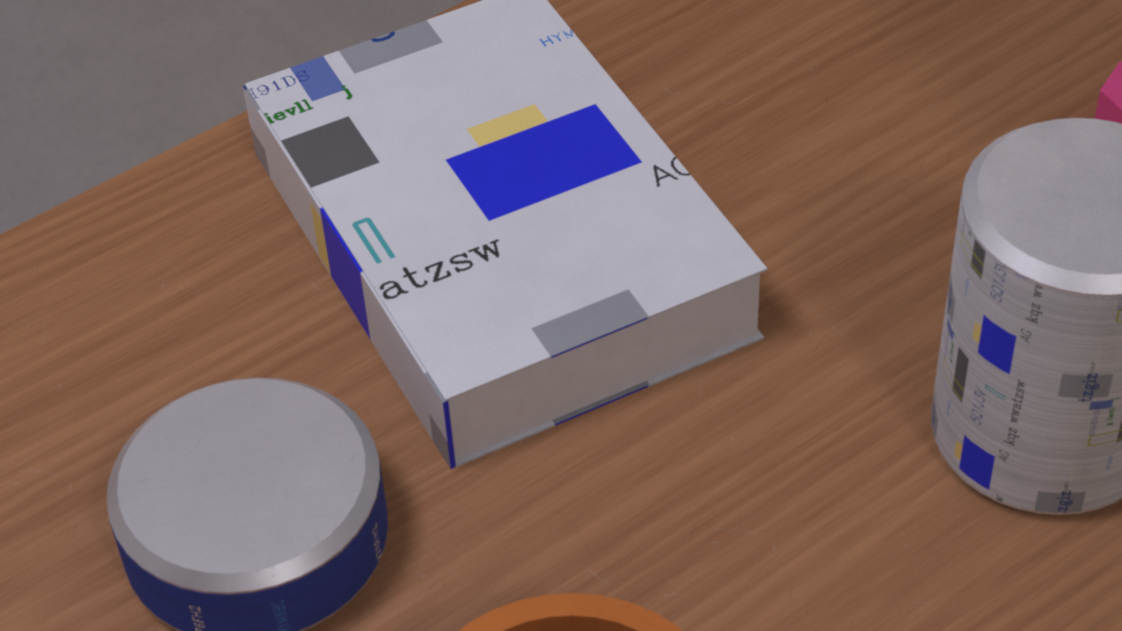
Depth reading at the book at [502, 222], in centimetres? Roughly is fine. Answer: 73
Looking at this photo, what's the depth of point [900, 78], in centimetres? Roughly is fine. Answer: 83
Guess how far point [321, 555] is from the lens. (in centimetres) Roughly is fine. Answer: 64
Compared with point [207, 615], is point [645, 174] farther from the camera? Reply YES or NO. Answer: YES.
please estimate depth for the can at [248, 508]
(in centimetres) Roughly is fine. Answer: 65
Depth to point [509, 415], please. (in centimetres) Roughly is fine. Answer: 70
